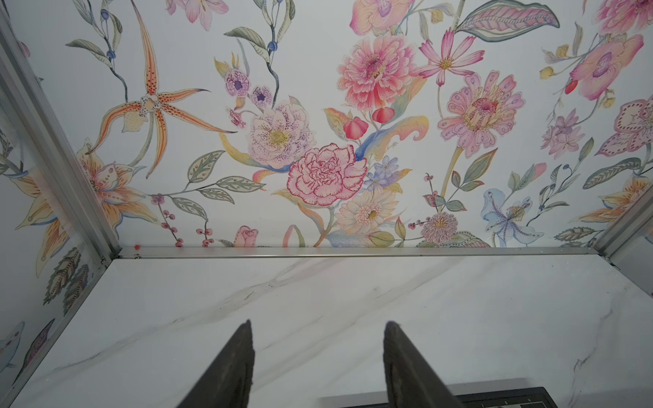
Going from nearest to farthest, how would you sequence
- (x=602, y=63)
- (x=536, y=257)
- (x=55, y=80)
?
(x=55, y=80)
(x=602, y=63)
(x=536, y=257)

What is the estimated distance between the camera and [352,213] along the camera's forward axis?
54.9 centimetres

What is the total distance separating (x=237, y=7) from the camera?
0.322m

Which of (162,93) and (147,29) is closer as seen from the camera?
(147,29)

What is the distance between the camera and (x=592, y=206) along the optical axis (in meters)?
0.620

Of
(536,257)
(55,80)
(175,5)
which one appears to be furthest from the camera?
(536,257)

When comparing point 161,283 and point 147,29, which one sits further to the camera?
point 161,283

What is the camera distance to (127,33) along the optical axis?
1.052ft

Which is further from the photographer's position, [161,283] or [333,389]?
[161,283]

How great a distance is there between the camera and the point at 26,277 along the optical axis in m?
0.362

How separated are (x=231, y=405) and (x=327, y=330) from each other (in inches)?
14.55

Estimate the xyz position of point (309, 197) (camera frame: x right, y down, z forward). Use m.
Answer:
(-0.036, -0.014, 0.511)

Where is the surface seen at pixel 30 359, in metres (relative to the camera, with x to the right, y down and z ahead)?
(-0.459, 0.225, 0.375)

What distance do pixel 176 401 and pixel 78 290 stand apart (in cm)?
31.6

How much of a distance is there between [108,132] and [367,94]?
1.408ft

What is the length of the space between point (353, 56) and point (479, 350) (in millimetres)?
487

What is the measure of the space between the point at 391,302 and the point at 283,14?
18.66 inches

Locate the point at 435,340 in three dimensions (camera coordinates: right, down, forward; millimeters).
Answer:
(180, 212, 423)

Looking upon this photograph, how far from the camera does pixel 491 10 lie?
14.42 inches

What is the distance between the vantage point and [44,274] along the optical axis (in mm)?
390

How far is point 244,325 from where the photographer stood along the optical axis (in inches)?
3.75

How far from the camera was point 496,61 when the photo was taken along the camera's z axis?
409mm

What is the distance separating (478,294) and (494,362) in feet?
0.402
